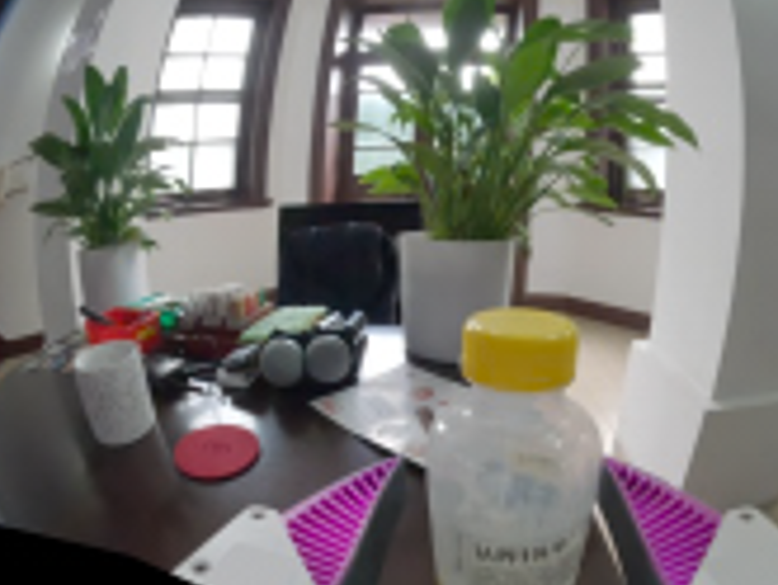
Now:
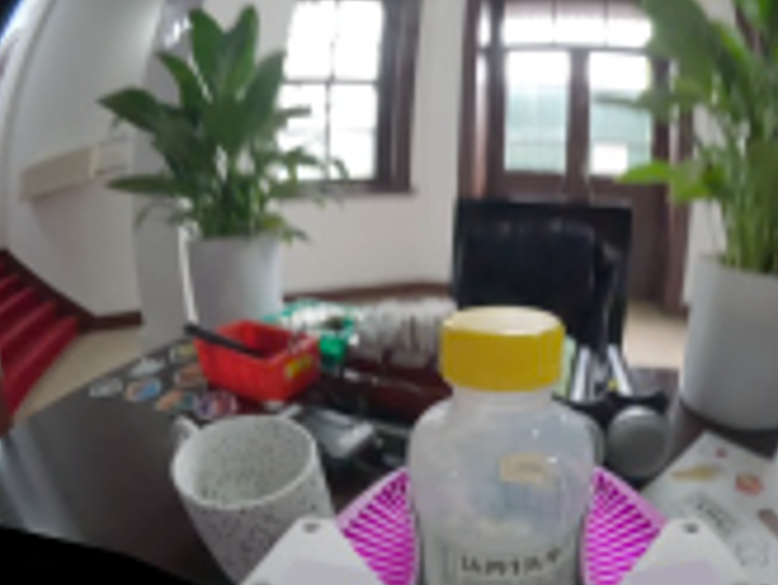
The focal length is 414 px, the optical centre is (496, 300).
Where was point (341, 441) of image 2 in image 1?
[162, 367]
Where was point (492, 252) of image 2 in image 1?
[303, 250]
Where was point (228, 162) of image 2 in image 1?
[105, 188]
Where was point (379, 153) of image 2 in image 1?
[239, 165]
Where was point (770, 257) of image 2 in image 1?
[461, 225]
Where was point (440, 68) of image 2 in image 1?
[298, 80]
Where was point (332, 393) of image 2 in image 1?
[163, 346]
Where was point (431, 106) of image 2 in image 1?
[287, 117]
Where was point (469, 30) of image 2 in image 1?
[328, 42]
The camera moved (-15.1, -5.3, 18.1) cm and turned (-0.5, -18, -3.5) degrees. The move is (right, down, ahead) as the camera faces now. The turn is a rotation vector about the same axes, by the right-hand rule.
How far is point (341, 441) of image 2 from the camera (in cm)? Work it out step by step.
Same point in image 1: (162, 367)
Lens distortion: too large to triangulate
Depth by eye ≈ 29.7 cm
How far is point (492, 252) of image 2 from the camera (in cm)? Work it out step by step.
Same point in image 1: (303, 250)
Lens distortion: too large to triangulate
Depth by eye ≈ 88.3 cm
